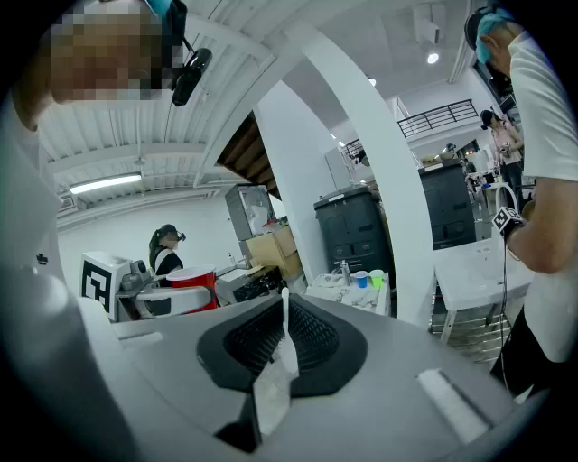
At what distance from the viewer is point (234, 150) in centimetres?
193.2

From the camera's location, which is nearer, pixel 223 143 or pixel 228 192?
pixel 223 143

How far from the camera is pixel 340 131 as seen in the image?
14.008ft

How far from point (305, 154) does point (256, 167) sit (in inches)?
42.29

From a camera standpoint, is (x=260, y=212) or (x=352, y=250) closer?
(x=352, y=250)

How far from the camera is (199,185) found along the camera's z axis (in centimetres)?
249.6

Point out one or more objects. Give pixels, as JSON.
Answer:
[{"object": "thin white brush", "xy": [284, 318]}]

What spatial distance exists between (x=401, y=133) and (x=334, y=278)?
0.88 m

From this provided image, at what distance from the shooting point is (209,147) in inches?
63.94

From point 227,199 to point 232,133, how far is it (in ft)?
3.34

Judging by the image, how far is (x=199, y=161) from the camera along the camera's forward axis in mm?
2097

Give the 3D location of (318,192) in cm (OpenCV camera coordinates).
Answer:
(37.1, -45.9, 165.6)

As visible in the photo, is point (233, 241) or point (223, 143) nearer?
point (223, 143)

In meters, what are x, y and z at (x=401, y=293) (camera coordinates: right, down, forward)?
(0.662, 0.380, 0.620)

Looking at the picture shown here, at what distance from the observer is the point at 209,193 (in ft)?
9.93

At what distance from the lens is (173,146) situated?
55.60 inches

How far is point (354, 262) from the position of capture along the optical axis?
1.10 m

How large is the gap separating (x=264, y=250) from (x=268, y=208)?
3.020 ft
